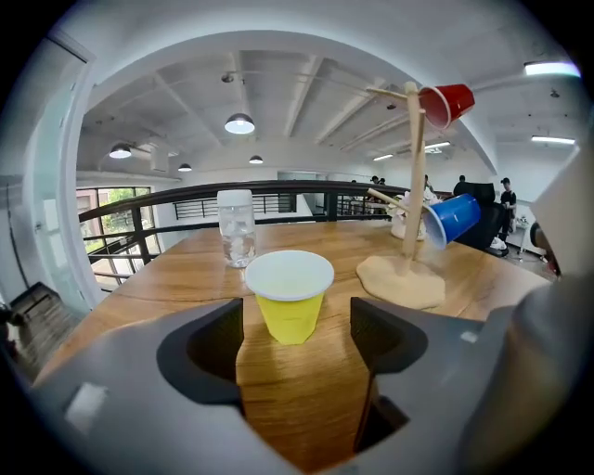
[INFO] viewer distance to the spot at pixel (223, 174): 5.36 m.
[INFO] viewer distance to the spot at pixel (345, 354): 0.10 m.
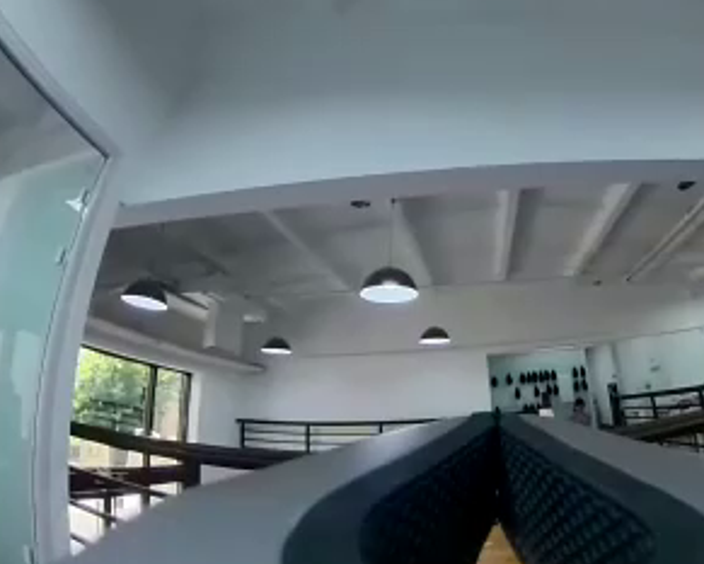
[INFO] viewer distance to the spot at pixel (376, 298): 3.38 m.
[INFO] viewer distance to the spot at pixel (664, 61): 1.34 m.
